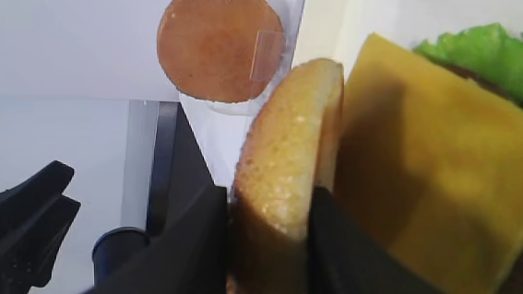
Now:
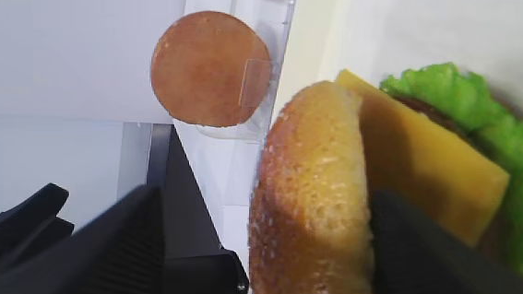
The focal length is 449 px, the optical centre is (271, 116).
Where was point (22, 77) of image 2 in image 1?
[25, 54]
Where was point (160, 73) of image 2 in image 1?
[167, 45]
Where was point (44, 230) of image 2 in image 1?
[50, 208]
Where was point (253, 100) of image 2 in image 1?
[265, 74]
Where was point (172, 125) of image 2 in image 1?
[178, 103]
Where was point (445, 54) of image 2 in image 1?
[485, 17]
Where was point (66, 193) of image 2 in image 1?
[72, 170]
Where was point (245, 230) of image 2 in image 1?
hidden
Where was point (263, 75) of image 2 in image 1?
[275, 47]
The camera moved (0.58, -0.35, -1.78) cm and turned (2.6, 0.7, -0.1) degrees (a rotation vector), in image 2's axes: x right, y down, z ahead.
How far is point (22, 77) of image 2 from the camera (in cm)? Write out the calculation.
Match in image 1: (25, 54)
Lens distortion: small
Without the rotation = (25, 54) rotated by (-2.6, -0.7, 0.1) degrees = (19, 74)
Disparity in x = 19 − 22 = -3 px, too small to triangulate
Depth by eye ≈ 70.9 cm
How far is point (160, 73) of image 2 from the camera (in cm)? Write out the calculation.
Match in image 1: (167, 45)
Lens distortion: small
Without the rotation = (167, 45) rotated by (-2.6, -0.7, 0.1) degrees = (162, 65)
Disparity in y = 65 − 73 = -8 px, too small to triangulate
Depth by eye ≈ 34.4 cm
